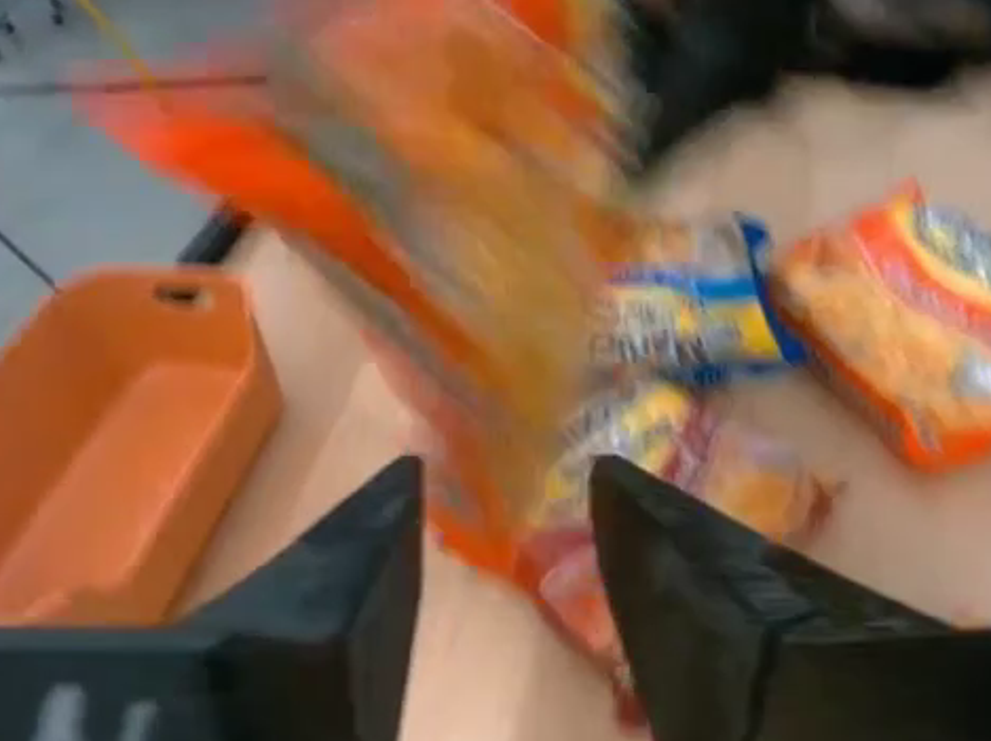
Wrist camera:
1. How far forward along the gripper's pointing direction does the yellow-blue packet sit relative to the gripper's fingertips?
Approx. 0.23 metres
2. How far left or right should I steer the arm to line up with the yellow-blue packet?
0.11 metres to the right
